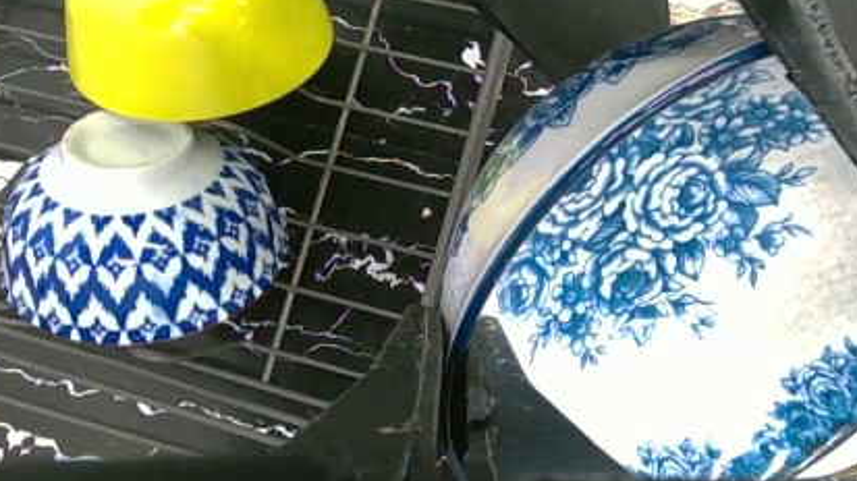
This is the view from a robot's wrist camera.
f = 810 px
The blue zigzag bowl located at column 144, row 245 width? In m, please. Roughly is fine. Use a full sentence.
In reality, the blue zigzag bowl located at column 144, row 245 is 0.11 m wide.
Need depth of the yellow bowl located at column 196, row 7 from the camera. In m, please. Roughly is fine. Use a full sentence.
The range from the camera to the yellow bowl located at column 196, row 7 is 0.31 m.
I want to know how far the blue zigzag bowl located at column 144, row 245 is from the camera. In m, please. Roughly is fine. Use a full sentence.
The image puts the blue zigzag bowl located at column 144, row 245 at a depth of 0.30 m.
